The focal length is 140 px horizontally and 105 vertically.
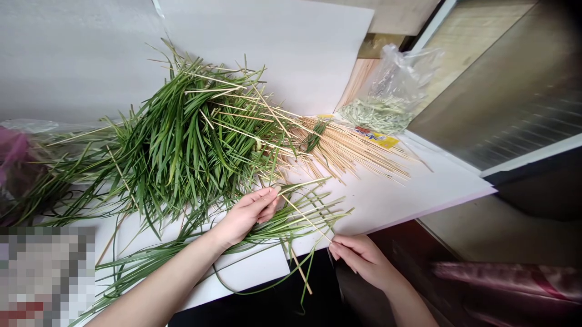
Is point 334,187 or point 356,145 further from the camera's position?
point 356,145

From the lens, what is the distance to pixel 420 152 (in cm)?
46.1

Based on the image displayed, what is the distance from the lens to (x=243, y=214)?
0.204 meters

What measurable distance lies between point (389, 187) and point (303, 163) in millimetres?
228

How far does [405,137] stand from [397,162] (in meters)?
0.200

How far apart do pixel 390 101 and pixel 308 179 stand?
0.426 m

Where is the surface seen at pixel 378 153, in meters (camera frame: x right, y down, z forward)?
(0.287, -0.052, 0.443)

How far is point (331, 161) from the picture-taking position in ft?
1.366

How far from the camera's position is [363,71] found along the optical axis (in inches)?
20.22

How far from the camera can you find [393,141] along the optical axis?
19.33 inches

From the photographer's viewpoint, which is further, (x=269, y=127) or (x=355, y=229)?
(x=269, y=127)

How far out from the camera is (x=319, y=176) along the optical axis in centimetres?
37.7

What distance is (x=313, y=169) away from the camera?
1.294 feet

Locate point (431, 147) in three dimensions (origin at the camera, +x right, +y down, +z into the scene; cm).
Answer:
(49.0, -8.4, 48.5)

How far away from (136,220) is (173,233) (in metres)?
0.084

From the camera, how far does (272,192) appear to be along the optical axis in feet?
0.766

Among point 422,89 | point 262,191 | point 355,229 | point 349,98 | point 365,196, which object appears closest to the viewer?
point 262,191

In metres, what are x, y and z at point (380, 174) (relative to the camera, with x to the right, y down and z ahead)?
(0.255, 0.029, 0.387)

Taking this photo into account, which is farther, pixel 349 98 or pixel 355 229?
pixel 349 98

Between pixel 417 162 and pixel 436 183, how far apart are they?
88 mm

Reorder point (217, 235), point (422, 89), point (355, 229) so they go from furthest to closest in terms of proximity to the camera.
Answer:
point (422, 89), point (355, 229), point (217, 235)

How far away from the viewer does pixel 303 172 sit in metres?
0.382

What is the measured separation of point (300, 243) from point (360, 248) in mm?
98
